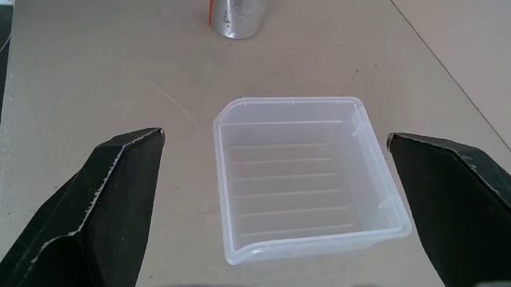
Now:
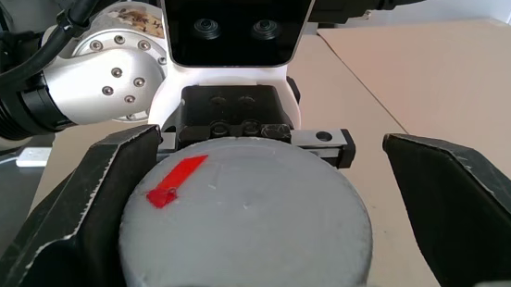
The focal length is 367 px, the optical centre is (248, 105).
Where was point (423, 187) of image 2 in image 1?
on the gripper
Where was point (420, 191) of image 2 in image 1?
on the gripper
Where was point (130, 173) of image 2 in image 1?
on the gripper
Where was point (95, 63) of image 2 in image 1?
out of view
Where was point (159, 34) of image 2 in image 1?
out of view
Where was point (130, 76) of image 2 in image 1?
out of view
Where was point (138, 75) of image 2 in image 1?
out of view
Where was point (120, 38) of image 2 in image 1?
out of view
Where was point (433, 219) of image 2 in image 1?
on the gripper
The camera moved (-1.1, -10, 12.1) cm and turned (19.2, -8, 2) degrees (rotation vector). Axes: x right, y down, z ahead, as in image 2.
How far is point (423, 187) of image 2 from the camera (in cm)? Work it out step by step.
Same point in image 1: it moves with the camera, so can't triangulate
Depth ≈ 8.2 cm
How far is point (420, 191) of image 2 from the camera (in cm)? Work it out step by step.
Same point in image 1: it moves with the camera, so can't triangulate
Depth ≈ 8.3 cm
